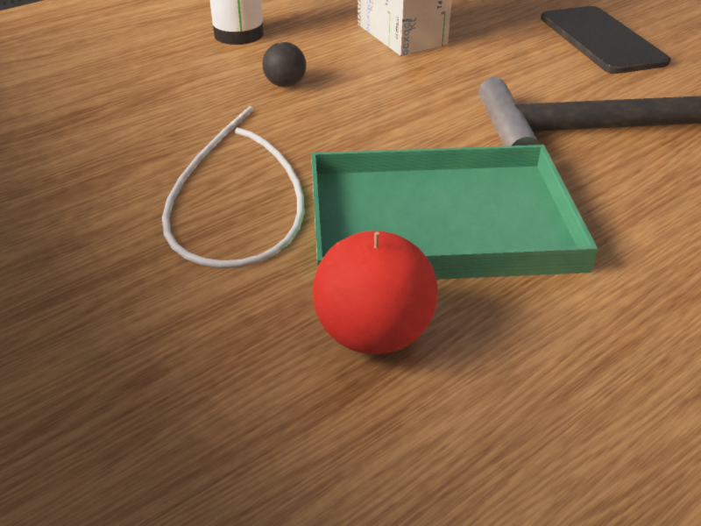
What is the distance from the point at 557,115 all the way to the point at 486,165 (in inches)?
3.63

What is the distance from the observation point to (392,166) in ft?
2.035

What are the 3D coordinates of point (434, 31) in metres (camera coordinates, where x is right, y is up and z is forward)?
(0.089, 0.246, 0.805)

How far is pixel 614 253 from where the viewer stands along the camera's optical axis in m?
0.546

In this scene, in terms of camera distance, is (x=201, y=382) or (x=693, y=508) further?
(x=201, y=382)

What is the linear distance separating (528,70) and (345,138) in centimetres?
23.3

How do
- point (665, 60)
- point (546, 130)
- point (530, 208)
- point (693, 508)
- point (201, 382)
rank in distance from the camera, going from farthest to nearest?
1. point (665, 60)
2. point (546, 130)
3. point (530, 208)
4. point (201, 382)
5. point (693, 508)

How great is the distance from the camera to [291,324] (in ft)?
1.602

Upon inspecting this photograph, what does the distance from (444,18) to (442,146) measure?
0.213 m

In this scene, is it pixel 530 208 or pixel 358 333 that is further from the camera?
pixel 530 208

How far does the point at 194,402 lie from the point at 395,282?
13.6 centimetres

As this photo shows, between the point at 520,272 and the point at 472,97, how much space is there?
265 mm

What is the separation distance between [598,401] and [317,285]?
17.7 cm

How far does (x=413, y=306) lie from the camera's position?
42.9cm

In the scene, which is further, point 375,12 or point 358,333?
point 375,12

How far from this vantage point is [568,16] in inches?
34.17

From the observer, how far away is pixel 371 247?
437 mm

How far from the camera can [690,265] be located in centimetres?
53.6

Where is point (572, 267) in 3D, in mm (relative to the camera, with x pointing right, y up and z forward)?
(155, -3, 525)

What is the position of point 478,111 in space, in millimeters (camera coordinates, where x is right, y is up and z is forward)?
(121, 142, 709)

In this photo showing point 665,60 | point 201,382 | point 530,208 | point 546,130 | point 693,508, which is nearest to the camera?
point 693,508

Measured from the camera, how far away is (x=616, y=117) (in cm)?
66.8

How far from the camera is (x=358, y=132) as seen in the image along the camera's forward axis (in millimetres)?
678
